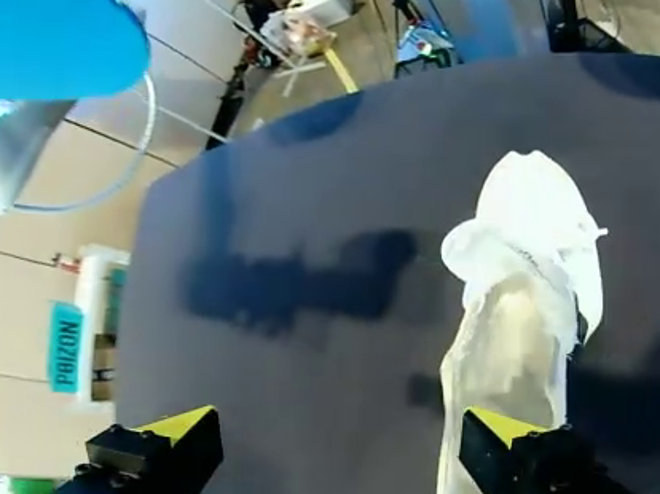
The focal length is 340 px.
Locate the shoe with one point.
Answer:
[512, 317]

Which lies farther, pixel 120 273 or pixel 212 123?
pixel 212 123

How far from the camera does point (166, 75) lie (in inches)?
74.57

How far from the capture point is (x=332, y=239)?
38.6 cm

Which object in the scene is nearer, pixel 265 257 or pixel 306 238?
pixel 306 238

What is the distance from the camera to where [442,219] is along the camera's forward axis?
0.311 meters

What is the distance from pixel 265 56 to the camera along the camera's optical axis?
2.134 meters

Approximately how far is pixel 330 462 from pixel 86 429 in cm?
237.3

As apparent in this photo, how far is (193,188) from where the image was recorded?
64.2cm

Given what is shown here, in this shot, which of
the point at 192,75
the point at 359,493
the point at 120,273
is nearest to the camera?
the point at 359,493

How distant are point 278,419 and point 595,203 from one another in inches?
16.09

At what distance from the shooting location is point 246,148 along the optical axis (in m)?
0.556

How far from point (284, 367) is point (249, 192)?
0.274 meters

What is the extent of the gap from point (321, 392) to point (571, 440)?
31.0 cm

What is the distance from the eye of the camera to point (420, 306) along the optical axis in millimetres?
300

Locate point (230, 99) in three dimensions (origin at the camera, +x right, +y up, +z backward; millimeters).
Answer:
(-738, 1109, -2267)

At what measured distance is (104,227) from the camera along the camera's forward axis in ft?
5.559

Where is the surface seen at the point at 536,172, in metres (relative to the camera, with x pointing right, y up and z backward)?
(0.148, 0.058, -0.208)
